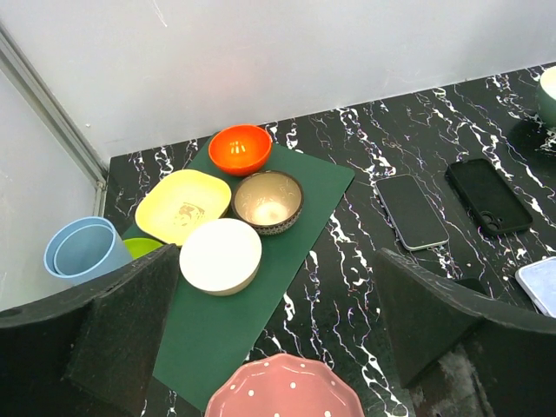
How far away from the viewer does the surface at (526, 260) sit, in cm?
Looks like 48.8 cm.
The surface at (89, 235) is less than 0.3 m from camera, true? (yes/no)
no
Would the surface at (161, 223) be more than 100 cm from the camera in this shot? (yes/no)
no
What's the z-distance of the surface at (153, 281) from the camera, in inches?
The surface at (153, 281) sits about 4.8 in away.
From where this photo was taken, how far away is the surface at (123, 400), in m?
I'd estimate 0.100 m.
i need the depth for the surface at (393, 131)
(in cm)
67.6 cm or so.
